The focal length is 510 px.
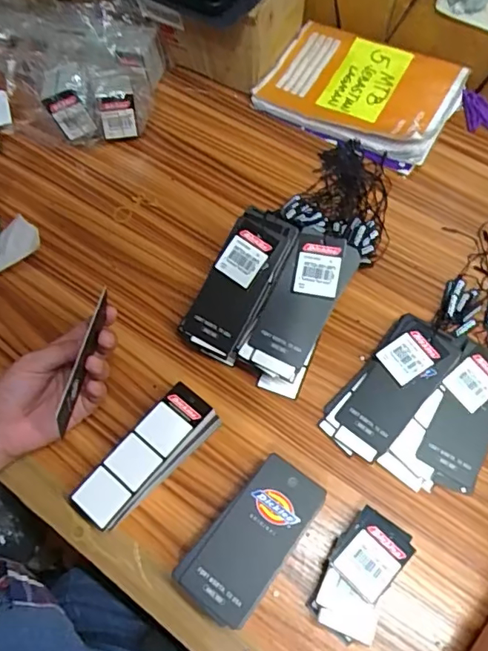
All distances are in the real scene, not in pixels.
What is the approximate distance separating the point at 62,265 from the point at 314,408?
28.3 cm

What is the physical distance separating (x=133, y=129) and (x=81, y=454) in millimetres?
351

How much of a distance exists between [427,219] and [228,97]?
270 mm

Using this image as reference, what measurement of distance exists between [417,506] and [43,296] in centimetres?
38.2

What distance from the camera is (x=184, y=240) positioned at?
20.37 inches

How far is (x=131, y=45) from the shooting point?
571 mm

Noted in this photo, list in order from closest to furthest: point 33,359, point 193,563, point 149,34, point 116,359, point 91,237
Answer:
point 193,563
point 33,359
point 116,359
point 91,237
point 149,34

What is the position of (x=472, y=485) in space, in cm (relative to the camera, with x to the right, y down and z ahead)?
(17.9, 12.5, 39.6)

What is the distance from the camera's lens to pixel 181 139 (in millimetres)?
582

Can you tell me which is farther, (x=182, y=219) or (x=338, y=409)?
(x=182, y=219)

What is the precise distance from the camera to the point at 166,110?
600 millimetres

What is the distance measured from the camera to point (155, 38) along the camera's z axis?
0.592m

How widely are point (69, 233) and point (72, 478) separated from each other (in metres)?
0.250

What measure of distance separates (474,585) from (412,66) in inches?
21.08

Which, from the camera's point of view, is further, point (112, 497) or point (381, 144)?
point (381, 144)

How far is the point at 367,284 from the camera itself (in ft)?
1.596

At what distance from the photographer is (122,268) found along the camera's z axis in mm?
507

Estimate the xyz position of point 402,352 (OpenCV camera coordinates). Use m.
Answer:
(0.133, 0.023, 0.427)

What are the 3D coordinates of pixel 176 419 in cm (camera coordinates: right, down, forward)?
(-5.2, 7.3, 39.8)

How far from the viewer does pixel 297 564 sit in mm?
376

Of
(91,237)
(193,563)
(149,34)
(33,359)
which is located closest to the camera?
(193,563)

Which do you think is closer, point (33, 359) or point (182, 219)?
point (33, 359)

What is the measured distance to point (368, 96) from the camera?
582mm
